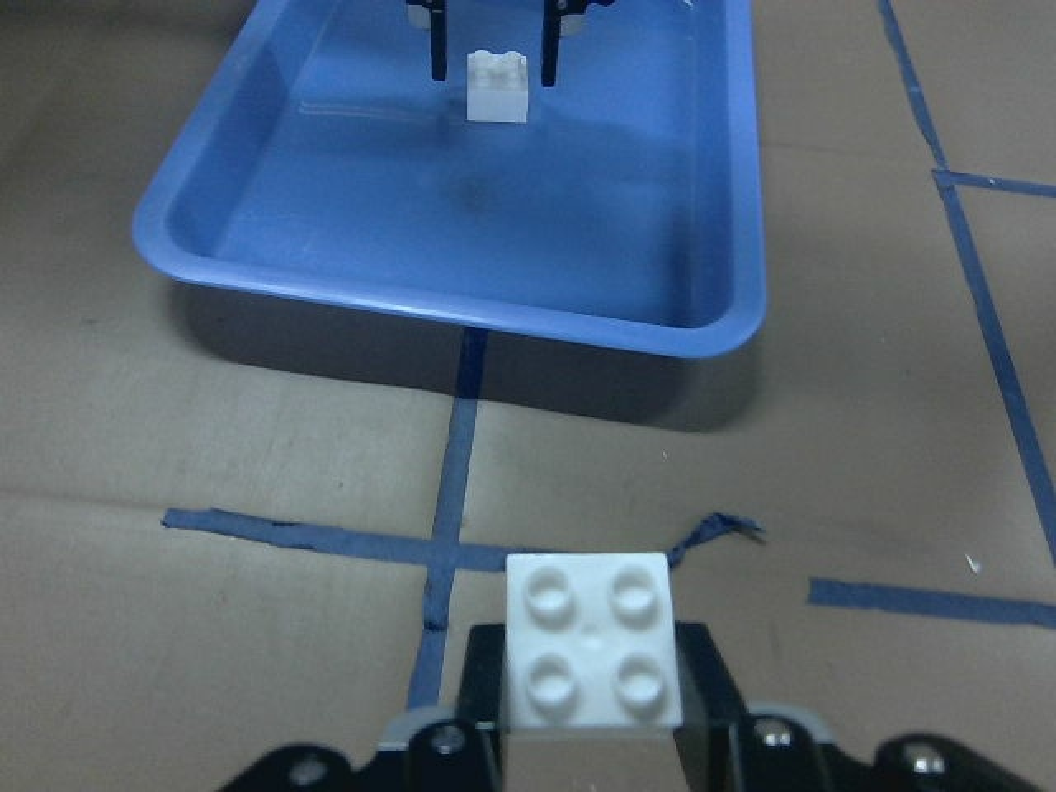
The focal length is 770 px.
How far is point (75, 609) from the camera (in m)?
0.26
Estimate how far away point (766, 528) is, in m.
0.29
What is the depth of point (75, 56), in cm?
41.8
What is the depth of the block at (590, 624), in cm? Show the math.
Physical span ≈ 3.2 cm
Endpoints: (590, 555), (592, 728)
Span in the image = √((592 − 590)² + (728 − 555)²) = 173 px
Distance = focal length × physical span / span in the image = 770 × 3.2 / 173 = 14.2 cm
